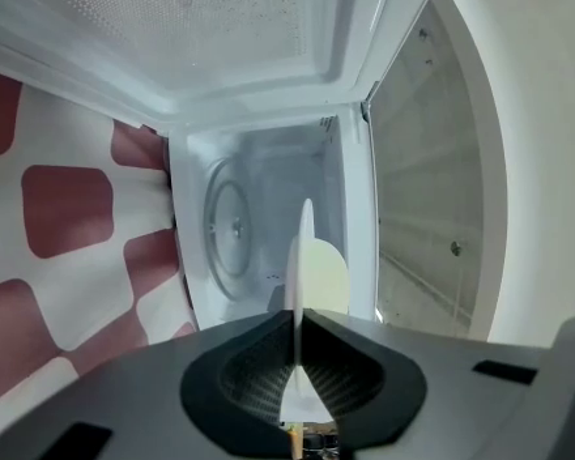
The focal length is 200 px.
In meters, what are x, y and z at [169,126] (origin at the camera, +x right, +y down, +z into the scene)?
(-0.134, -0.114, 0.185)

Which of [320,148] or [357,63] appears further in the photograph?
[320,148]

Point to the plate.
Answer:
(322,269)

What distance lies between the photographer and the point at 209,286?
0.247 metres

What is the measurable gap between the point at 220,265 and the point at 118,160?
0.189 m

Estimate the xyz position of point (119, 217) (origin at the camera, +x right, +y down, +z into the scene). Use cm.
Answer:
(-17.0, -0.9, 16.6)

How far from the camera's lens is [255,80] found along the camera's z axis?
0.136 metres

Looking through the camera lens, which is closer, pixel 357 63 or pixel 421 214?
pixel 357 63

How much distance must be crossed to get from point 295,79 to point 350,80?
46 millimetres

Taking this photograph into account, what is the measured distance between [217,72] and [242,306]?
338mm

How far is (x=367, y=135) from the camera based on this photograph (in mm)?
188

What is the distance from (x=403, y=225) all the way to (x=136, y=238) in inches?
207.78

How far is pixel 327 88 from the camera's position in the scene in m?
0.144

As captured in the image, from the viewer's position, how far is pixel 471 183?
2231mm

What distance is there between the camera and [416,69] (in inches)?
102.22

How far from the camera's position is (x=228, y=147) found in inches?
12.19

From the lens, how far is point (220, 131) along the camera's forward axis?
0.219 metres

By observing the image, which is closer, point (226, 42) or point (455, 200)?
point (226, 42)
